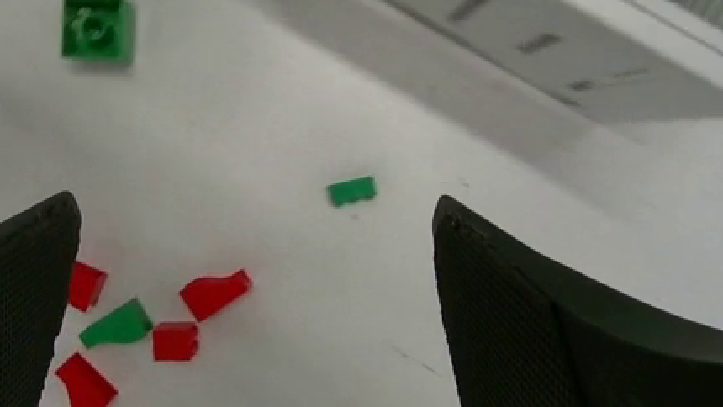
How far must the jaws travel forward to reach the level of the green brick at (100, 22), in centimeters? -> That'd be 17.4 cm.
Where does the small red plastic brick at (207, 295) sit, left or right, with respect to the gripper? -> Left, I think.
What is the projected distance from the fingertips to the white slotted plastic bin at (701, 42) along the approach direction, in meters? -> Close to 0.072 m.
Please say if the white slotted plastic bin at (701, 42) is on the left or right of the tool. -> Right, I think.
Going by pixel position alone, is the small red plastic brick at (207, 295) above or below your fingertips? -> In the picture, the small red plastic brick at (207, 295) is below the fingertips.
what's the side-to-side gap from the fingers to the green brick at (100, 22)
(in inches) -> Around 3.4 in left.
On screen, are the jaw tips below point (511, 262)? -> No.
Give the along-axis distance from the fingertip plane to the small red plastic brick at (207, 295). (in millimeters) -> Looks like 68 mm.
